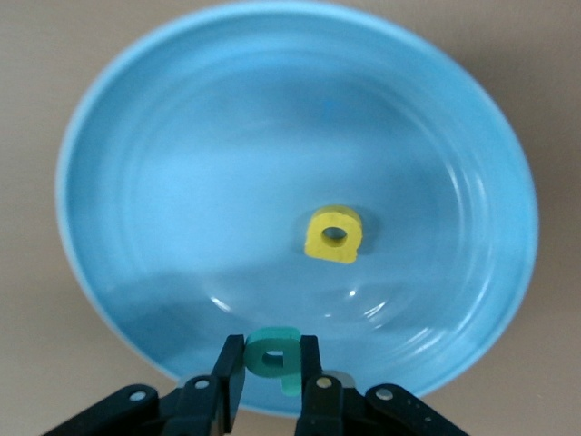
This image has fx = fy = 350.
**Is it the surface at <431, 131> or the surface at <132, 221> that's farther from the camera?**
surface at <132, 221>

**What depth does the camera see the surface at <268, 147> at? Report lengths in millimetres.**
147

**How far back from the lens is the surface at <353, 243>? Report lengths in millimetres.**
155

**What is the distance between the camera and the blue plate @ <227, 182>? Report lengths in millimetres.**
156

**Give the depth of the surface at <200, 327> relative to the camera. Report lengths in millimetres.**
193

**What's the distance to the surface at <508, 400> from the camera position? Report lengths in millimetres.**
206

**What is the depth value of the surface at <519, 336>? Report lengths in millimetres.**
184

